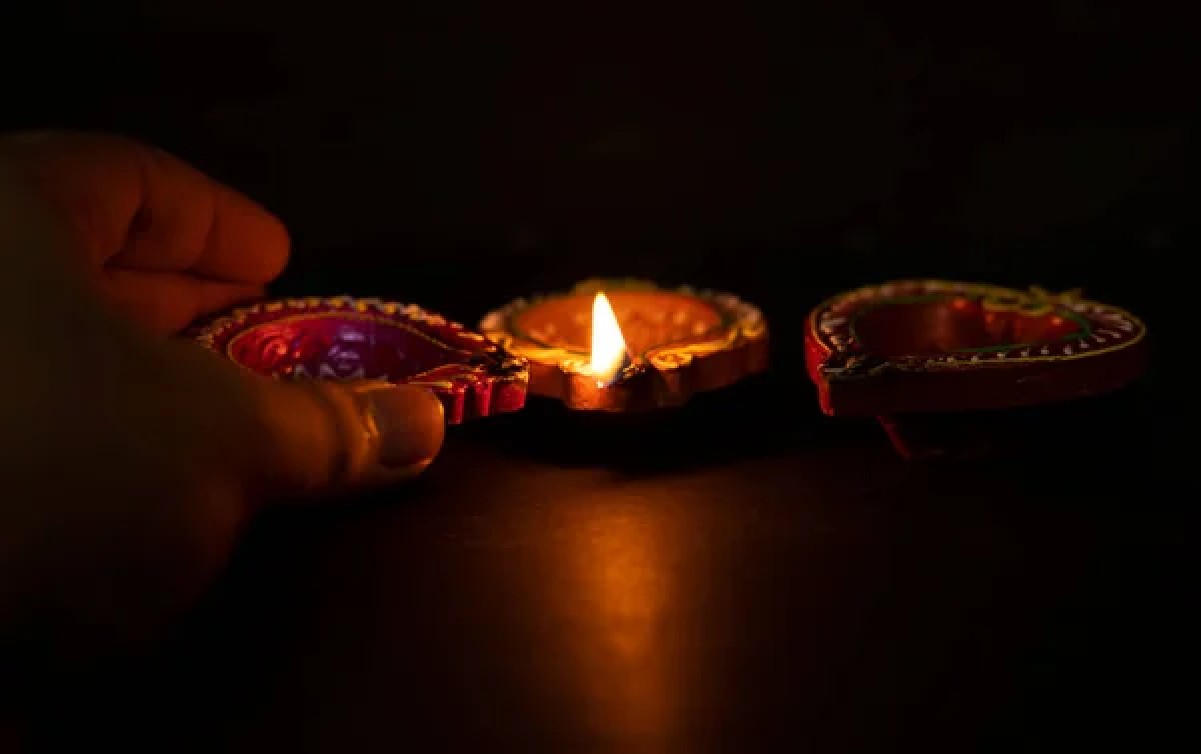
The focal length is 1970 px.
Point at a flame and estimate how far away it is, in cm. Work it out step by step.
Pixel: (607, 343)
Edges: (603, 295), (609, 383)
Apparent span = sqrt((609 - 603)**2 + (383 - 295)**2) = 88 px
True span ~ 1.9 cm
Depth = focal length * true span / apparent span = 1970 * 1.9 / 88 = 42.5 cm
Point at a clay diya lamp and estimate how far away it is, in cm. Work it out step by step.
Pixel: (965, 357)
Edges: (809, 365), (1145, 349)
Apparent span = sqrt((1145 - 809)**2 + (365 - 349)**2) = 336 px
True span ~ 7.0 cm
Depth = focal length * true span / apparent span = 1970 * 7.0 / 336 = 41.0 cm
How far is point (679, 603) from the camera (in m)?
0.363
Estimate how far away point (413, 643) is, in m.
0.350
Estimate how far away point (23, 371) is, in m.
0.325
